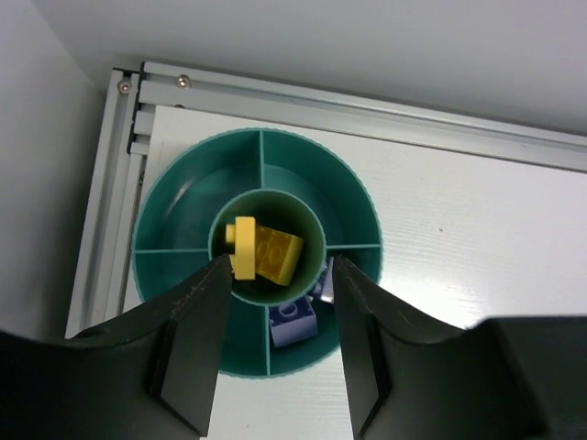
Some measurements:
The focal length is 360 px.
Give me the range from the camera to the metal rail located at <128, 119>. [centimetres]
Roughly 33.3 centimetres.
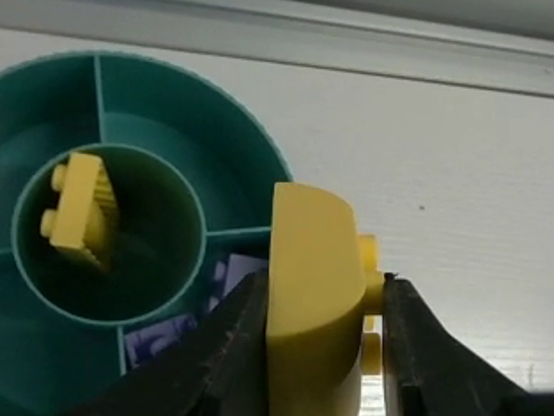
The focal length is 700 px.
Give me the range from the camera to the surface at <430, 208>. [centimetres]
Roughly 40.1 centimetres.
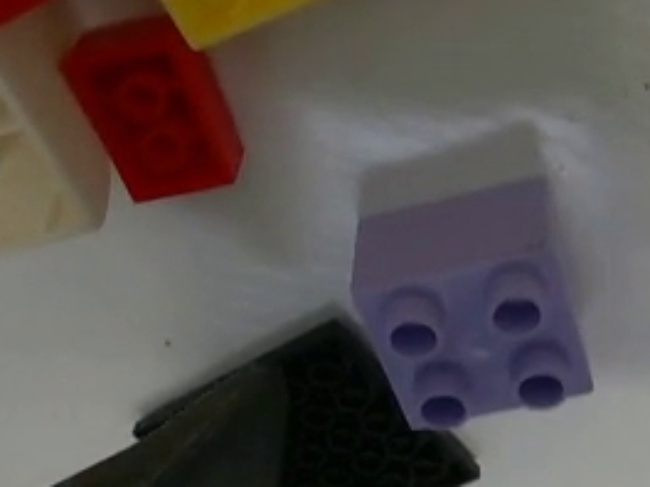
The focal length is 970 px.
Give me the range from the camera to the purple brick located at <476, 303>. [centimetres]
Roughly 14.3 centimetres.
